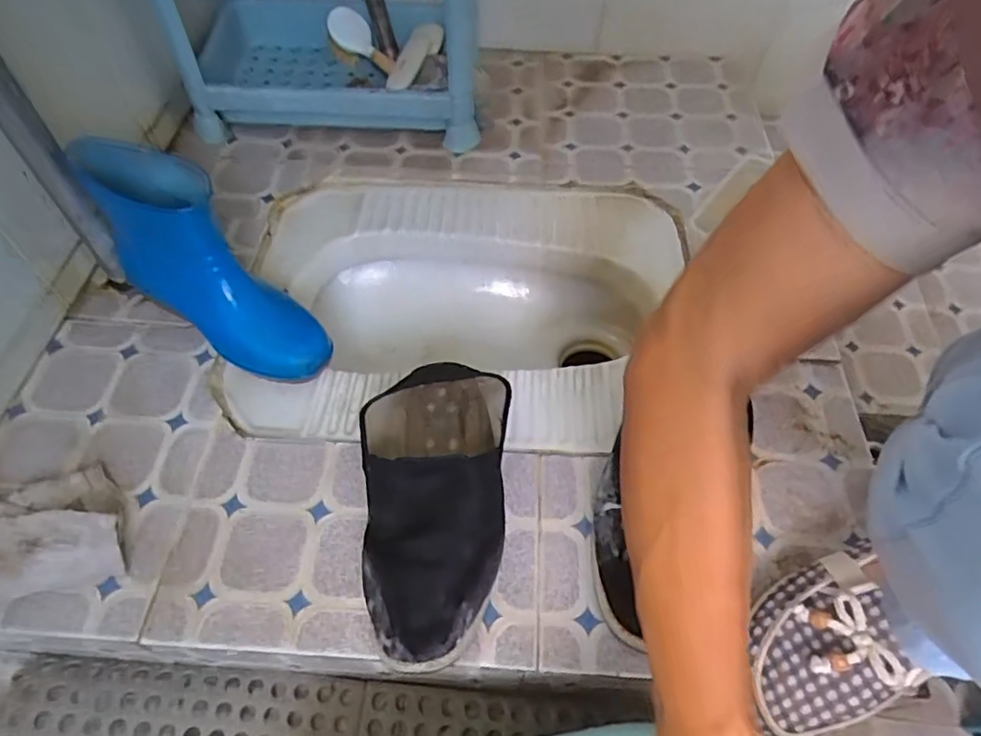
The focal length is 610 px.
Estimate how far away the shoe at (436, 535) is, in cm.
49.7
